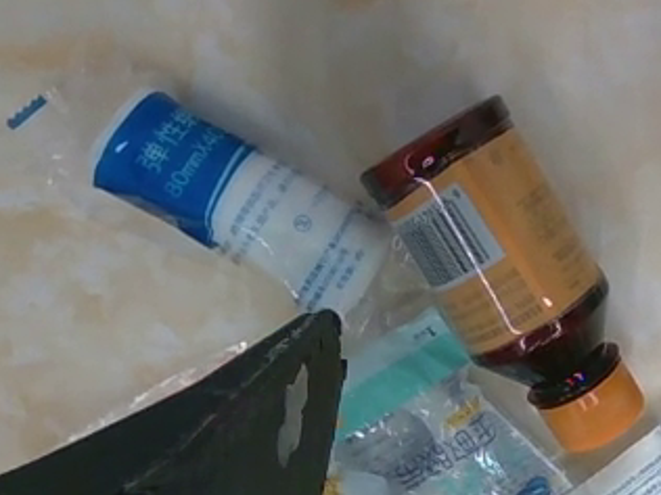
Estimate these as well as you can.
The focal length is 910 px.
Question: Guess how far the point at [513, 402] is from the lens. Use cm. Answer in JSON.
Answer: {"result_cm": 27.3}

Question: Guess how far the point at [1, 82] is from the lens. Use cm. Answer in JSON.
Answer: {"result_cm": 29.6}

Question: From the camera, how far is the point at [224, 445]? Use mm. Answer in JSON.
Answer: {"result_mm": 101}

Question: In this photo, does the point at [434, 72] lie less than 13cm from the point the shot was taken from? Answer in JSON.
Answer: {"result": false}

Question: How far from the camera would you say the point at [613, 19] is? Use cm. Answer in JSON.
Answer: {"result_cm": 25.4}

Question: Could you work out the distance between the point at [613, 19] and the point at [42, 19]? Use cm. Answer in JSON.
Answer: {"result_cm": 16.9}

